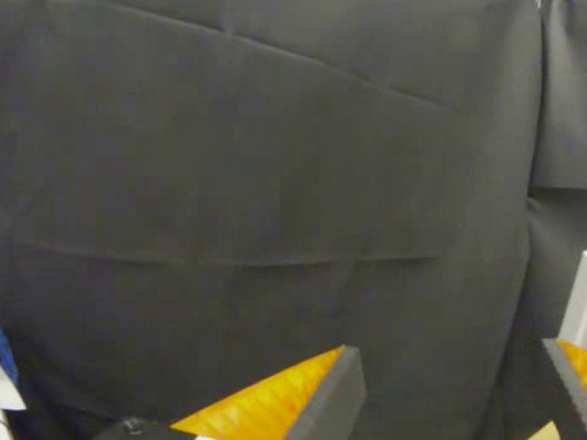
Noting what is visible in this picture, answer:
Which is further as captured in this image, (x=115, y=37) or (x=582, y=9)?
(x=582, y=9)

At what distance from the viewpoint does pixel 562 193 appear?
101.8cm

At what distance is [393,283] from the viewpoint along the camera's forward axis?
0.92m

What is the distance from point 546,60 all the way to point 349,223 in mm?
1028

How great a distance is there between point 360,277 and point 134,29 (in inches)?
27.61

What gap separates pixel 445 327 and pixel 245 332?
547 mm

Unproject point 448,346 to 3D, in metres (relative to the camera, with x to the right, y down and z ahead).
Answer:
(0.386, 0.398, 1.000)

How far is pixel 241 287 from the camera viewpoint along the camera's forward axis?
0.74 meters

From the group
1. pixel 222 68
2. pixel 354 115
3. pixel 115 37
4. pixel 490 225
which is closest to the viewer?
pixel 115 37

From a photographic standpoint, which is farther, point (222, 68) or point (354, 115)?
point (354, 115)

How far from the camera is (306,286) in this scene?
2.648ft

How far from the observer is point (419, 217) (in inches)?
37.03

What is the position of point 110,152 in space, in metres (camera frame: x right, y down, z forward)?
(-0.301, -0.104, 0.602)

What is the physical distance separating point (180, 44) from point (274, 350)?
2.122 ft

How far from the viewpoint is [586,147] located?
0.95 m

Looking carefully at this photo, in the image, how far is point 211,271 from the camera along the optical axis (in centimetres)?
71.0

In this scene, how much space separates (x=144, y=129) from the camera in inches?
24.55

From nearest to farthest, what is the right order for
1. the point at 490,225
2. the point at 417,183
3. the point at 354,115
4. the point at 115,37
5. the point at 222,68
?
the point at 115,37 < the point at 222,68 < the point at 354,115 < the point at 417,183 < the point at 490,225

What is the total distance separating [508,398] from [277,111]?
114.9cm

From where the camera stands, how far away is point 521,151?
1.09 m

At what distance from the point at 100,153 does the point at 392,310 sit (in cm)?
71.4

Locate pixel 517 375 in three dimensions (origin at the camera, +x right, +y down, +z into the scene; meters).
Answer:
(0.631, 0.578, 1.045)

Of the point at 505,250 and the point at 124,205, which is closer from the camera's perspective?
the point at 124,205
